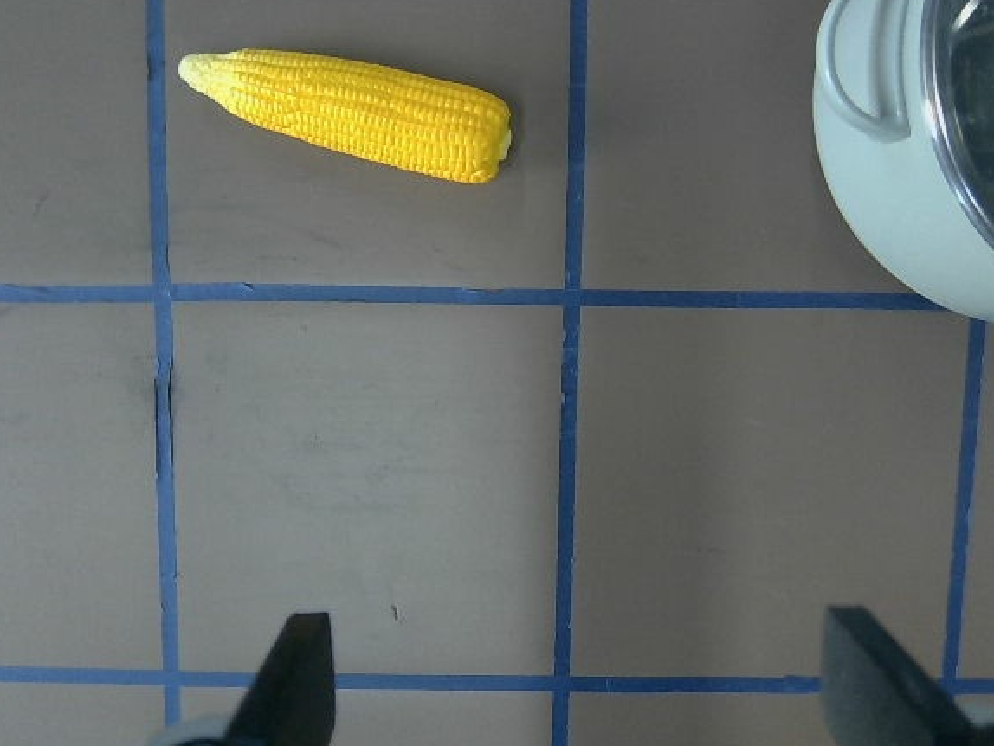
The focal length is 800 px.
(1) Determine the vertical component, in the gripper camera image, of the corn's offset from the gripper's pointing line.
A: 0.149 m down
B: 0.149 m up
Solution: B
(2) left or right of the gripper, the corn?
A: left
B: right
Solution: A
